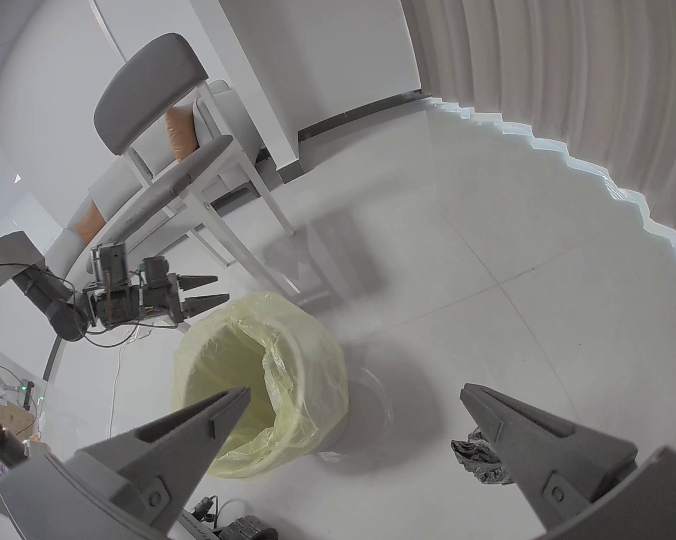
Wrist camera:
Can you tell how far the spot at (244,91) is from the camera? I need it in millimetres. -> 868 mm.
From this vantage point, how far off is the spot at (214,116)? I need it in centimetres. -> 52.7 cm.
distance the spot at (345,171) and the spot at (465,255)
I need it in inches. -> 29.9 in.
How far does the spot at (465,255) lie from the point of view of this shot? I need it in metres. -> 0.530 m.
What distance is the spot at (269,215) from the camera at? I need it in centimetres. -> 106.5 cm.
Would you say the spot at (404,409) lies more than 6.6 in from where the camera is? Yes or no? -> Yes.
